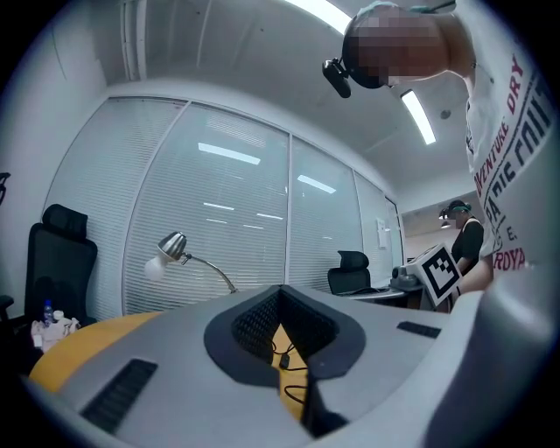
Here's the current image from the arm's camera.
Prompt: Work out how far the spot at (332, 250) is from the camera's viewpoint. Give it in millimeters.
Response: 1209 mm

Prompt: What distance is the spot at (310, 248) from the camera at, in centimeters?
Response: 109.4 cm

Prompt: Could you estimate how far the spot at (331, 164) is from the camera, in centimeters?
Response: 154.2 cm

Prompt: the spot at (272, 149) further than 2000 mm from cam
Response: No

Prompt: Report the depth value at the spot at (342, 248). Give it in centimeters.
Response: 128.6 cm

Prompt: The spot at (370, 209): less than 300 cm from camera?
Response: Yes

